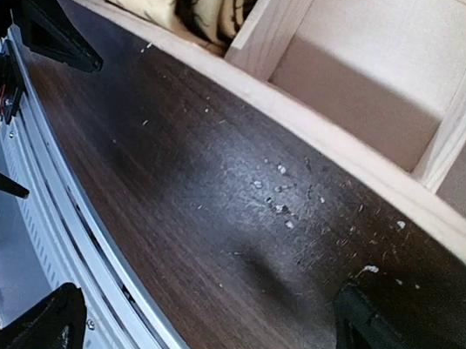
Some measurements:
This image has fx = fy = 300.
How far is the fingertip position from the wooden tray @ (353,50), in cm?

11.2 cm

